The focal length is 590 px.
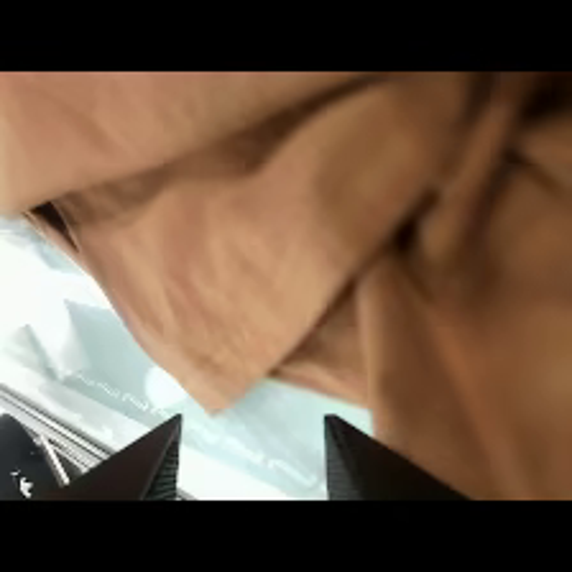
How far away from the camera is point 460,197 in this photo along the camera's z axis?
0.153 m

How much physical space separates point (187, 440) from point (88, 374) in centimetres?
11.9

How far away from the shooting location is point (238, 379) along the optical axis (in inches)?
10.58

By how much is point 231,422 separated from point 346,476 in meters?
0.151

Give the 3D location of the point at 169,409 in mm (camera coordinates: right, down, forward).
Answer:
(-49, 57, 364)

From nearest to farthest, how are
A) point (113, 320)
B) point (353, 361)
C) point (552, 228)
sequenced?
point (552, 228) < point (353, 361) < point (113, 320)

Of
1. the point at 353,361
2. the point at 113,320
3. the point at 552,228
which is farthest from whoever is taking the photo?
the point at 113,320

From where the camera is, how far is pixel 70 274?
37.1 centimetres

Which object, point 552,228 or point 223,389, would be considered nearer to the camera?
point 552,228

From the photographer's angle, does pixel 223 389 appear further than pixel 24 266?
No

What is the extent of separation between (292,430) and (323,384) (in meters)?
0.047

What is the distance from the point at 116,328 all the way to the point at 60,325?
9.2 centimetres

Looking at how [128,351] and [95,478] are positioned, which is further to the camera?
[128,351]

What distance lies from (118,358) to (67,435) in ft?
0.748

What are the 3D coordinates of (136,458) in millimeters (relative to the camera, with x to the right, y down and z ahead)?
(-30, 37, 155)

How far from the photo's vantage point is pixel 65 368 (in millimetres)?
477

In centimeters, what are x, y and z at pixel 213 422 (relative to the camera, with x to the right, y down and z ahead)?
(-2.0, 5.9, 32.9)

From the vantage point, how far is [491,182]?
146mm

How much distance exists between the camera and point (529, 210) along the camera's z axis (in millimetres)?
143

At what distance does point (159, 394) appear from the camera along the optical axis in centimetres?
36.4

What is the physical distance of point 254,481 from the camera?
1.074 ft

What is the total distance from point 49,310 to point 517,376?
0.349 metres

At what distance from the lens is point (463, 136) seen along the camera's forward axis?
14.5cm
